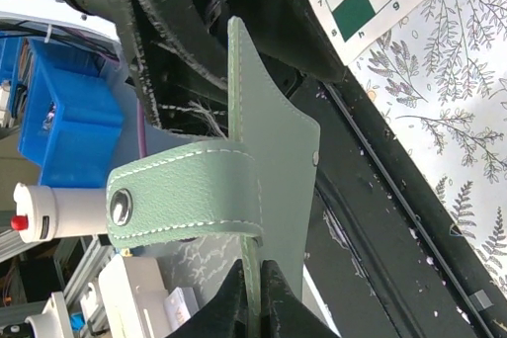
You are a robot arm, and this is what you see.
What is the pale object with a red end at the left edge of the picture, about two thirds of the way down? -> a white container with a red cap
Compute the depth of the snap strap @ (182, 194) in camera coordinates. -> 98 mm.
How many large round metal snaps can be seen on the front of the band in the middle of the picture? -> one
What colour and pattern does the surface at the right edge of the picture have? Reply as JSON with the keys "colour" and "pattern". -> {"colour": "white", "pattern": "ferns and leafy sprigs"}
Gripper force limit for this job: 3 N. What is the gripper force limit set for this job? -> 3 N
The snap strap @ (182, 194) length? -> 37 mm.
